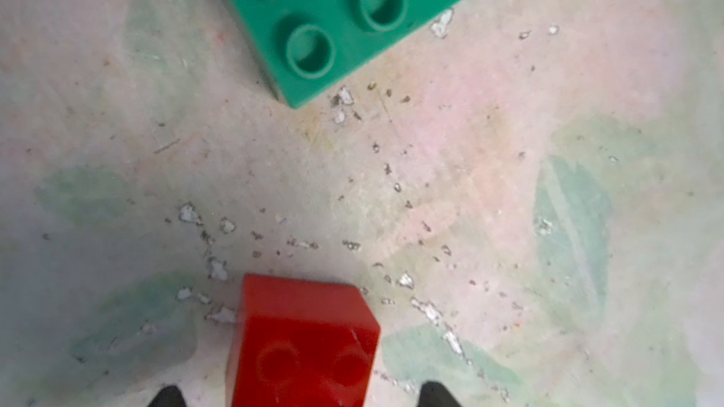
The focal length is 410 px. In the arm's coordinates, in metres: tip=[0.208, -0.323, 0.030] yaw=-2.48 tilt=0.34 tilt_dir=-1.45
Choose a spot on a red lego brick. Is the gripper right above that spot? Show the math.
Red lego brick: pixel (308, 327)
Where the gripper would land: (301, 388)
Offset right in the picture ≈ 0.001 m
Offset up in the picture ≈ 0.016 m
Picture right, in the arm's axes = (cos(yaw), sin(yaw)) = (cos(-2.48), sin(-2.48)) = (-0.789, -0.614)
Picture up, in the arm's axes = (-sin(yaw), cos(yaw)) = (0.614, -0.789)
Move = offset right * picture right + offset up * picture up = 0.001 * (-0.789, -0.614) + 0.016 * (0.614, -0.789) = (0.009, -0.013) m
New position = tip + move = (0.208, -0.323) + (0.009, -0.013) = (0.217, -0.336) m
Length of the move = sqrt(0.009^2 + (-0.013)^2) = 0.016 m
Lined up (within 0.02 m)? 0.016 < 0.02, so yes
